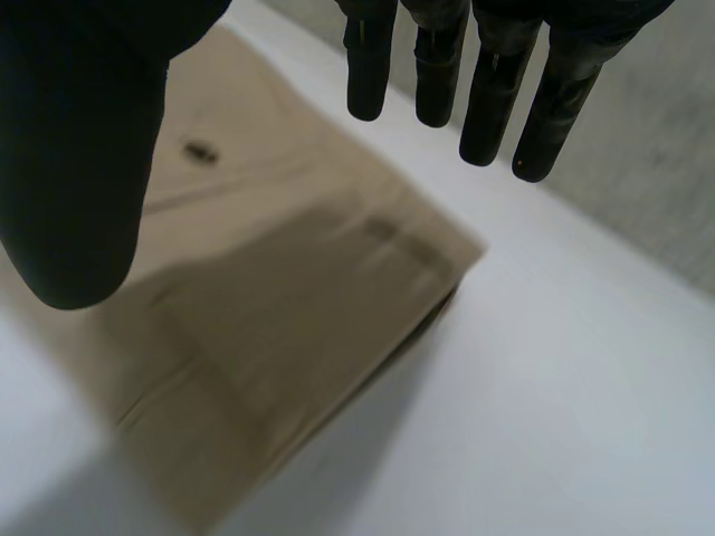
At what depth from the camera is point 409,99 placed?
0.637 metres

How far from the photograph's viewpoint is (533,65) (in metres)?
0.560

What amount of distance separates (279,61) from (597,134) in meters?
0.424

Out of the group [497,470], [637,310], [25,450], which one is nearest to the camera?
[25,450]

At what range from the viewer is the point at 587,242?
55.4 cm

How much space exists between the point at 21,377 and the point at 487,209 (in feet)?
1.523

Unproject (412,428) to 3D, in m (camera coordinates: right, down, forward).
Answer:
(0.044, 0.122, 0.327)

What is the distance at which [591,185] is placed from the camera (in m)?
0.583

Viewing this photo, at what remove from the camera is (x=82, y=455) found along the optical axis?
25.4 centimetres

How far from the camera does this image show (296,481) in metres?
0.278

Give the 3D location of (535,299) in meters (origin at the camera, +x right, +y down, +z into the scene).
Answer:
(0.189, 0.037, 0.456)

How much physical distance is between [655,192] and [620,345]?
0.734ft

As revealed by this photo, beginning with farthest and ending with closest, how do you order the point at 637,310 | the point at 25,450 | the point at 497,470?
the point at 637,310 > the point at 497,470 > the point at 25,450

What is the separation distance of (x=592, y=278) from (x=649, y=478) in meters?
0.219

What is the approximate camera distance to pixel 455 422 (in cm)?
34.2

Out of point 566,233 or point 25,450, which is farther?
point 566,233

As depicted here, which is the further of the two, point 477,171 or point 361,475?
point 477,171

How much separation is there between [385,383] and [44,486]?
0.730ft

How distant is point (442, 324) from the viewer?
1.289 feet

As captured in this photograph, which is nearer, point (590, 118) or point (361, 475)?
point (361, 475)

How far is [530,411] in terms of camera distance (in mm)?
370

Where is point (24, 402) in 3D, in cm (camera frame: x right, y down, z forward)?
(-19.7, 8.3, 26.1)

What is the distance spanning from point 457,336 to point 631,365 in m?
0.203
